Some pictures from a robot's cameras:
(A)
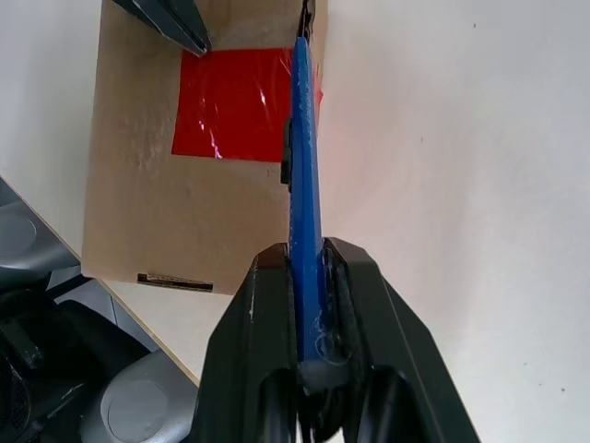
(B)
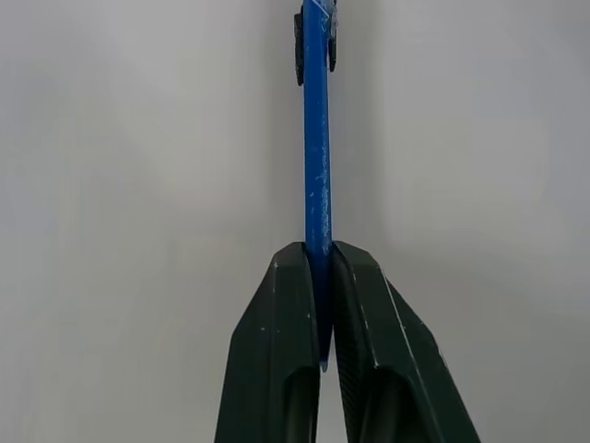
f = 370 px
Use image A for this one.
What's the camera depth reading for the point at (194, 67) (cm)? Somewhere near 13.9 cm.
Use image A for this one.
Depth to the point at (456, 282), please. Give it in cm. About 18.5 cm.
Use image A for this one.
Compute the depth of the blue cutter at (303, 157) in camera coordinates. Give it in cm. Estimated at 9.7 cm.
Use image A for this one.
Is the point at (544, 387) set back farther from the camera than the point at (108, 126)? yes
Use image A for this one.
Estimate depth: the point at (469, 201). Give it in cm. Roughly 18.4 cm from the viewpoint.
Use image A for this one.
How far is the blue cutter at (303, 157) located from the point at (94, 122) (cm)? Around 10.1 cm.
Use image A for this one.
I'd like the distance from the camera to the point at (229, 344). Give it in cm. Roughly 6.2 cm.
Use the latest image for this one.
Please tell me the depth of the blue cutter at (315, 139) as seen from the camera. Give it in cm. That's 9.4 cm.
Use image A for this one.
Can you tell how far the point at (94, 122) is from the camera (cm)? 14.8 cm from the camera.
